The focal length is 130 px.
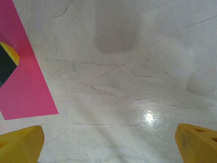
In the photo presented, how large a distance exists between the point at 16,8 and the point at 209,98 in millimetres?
248

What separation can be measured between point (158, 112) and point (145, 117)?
0.015 m

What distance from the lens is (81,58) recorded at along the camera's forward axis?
156mm

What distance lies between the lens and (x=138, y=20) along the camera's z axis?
0.116 meters

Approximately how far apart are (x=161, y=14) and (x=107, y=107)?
10.9 cm

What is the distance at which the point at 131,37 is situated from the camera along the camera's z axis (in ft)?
0.404

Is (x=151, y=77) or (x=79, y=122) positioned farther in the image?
(x=79, y=122)

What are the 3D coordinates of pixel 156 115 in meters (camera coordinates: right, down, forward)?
(0.050, 0.034, 0.135)

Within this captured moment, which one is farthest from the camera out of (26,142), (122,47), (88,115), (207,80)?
(88,115)

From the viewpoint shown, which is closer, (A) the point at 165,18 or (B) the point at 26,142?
(B) the point at 26,142

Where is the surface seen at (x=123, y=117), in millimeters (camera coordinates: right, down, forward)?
(19, 41, 154)

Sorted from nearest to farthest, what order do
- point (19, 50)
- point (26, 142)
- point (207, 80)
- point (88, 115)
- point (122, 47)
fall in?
point (26, 142) → point (207, 80) → point (122, 47) → point (88, 115) → point (19, 50)

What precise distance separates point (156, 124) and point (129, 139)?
0.041m

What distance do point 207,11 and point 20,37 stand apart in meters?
0.224

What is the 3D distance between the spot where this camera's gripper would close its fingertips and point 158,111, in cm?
6.4

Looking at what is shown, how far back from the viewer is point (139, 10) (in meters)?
0.114

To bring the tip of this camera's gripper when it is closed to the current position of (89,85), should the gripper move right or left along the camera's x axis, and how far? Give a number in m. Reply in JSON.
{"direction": "left", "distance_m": 0.022}

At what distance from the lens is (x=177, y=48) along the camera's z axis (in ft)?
0.358

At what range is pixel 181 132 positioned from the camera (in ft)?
0.282

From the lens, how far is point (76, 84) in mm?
172

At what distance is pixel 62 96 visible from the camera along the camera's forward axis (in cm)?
19.2

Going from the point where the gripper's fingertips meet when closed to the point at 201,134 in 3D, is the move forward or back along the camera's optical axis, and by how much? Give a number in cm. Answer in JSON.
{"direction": "back", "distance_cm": 2.1}

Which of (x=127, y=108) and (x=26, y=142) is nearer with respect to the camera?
(x=26, y=142)

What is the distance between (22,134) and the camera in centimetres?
7.7

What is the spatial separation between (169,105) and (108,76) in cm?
6.7

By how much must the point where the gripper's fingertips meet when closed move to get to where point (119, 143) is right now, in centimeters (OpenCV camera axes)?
(1.4, 4.3, 7.5)

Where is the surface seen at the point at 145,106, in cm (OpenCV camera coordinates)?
(3.9, 2.5, 13.7)
